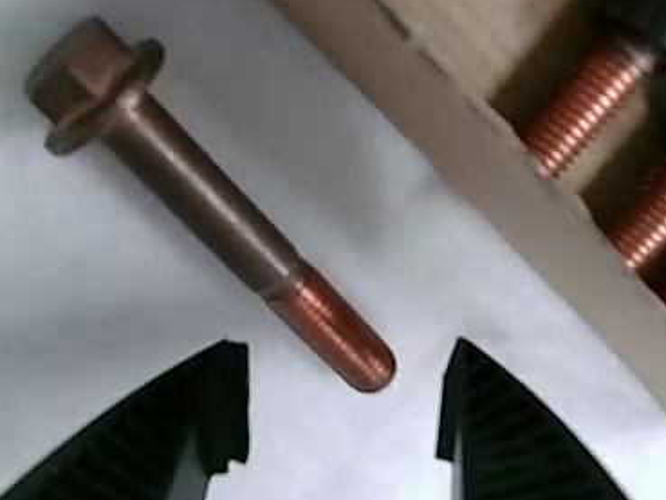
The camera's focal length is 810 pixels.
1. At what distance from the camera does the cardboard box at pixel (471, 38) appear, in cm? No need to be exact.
14
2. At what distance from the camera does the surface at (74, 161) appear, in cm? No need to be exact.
12
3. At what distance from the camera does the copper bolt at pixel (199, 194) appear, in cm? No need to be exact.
12
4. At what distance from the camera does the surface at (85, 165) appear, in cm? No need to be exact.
12
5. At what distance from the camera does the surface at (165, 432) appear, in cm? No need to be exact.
11
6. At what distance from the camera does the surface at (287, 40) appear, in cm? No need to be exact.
13
